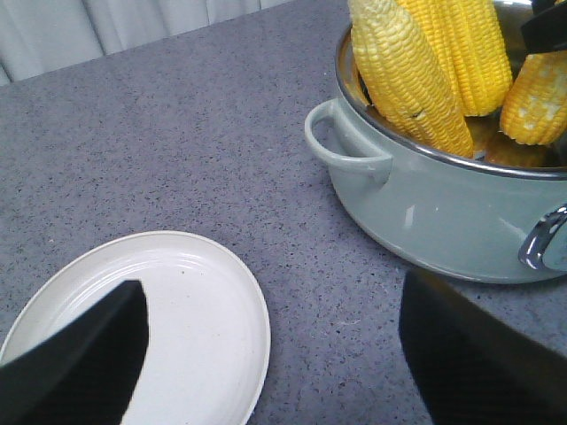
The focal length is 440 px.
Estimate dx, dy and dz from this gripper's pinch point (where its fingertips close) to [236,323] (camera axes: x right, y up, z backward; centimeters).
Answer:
(-2.9, -7.0, -22.0)

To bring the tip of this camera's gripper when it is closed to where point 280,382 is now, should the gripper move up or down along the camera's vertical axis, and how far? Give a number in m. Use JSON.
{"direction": "down", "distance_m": 0.106}

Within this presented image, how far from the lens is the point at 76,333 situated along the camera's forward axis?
0.088m

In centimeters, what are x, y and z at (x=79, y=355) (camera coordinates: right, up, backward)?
(-3.5, -2.9, -8.0)

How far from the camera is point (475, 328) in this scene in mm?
86

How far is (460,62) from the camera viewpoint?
363 mm

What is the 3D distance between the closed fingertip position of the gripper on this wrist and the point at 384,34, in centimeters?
19.0

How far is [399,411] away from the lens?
30.0 cm

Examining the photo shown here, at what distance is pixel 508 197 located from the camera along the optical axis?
26.0 cm

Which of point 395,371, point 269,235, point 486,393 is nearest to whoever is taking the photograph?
point 486,393

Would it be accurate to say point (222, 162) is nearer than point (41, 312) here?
No

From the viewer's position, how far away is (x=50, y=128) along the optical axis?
541 millimetres

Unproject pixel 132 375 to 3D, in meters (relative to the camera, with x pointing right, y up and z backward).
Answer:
(-0.033, -0.043, -0.105)

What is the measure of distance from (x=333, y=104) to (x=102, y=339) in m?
0.267

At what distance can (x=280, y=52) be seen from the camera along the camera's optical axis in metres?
0.605

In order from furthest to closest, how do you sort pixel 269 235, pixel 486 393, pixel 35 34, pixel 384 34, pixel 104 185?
pixel 35 34, pixel 104 185, pixel 269 235, pixel 384 34, pixel 486 393

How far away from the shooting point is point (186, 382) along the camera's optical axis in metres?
0.318

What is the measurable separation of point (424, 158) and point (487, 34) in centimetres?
15.9

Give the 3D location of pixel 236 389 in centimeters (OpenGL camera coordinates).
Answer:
(-2.6, -13.5, -30.6)

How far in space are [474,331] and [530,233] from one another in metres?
0.223

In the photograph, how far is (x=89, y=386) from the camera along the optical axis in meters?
0.083

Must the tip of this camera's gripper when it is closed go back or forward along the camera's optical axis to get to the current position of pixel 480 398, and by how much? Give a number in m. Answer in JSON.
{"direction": "back", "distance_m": 0.041}

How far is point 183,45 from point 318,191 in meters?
0.344

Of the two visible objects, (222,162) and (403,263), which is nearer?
(403,263)

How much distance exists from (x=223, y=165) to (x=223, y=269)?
0.143m

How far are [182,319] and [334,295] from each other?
0.123 meters
